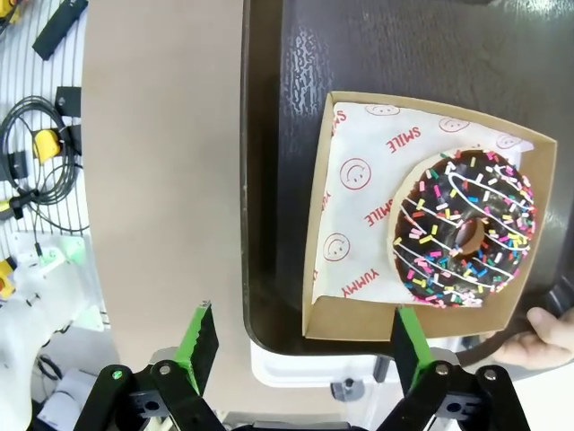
What's the z-distance of point (x=53, y=103) from the camera?
20.0 in.

closer to camera: point (x=131, y=152) or point (x=273, y=356)?
That would be point (x=131, y=152).

Quick sanity check: point (x=320, y=396) more than 10 in out from the camera? Write 1 for yes and 0 for no.
1

What's the distance from my viewpoint to point (x=221, y=25)?
Looks like 14.0 in.

